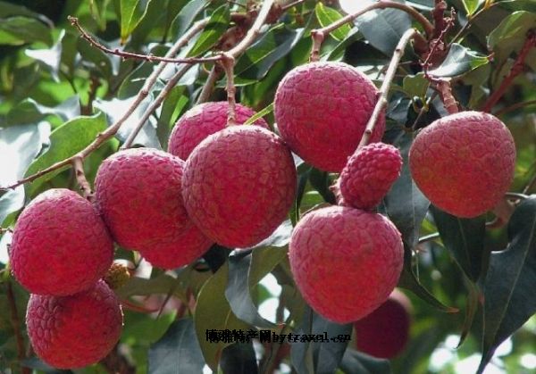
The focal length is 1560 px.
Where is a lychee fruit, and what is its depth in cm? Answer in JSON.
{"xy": [239, 185], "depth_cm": 43.9}
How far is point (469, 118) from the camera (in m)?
0.449
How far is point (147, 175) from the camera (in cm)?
46.3
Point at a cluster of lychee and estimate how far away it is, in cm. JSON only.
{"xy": [249, 205], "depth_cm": 44.0}
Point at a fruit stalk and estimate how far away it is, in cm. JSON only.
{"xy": [387, 85], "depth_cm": 43.5}
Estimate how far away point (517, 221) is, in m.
0.519
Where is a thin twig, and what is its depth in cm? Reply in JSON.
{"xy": [137, 55], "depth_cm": 46.4}
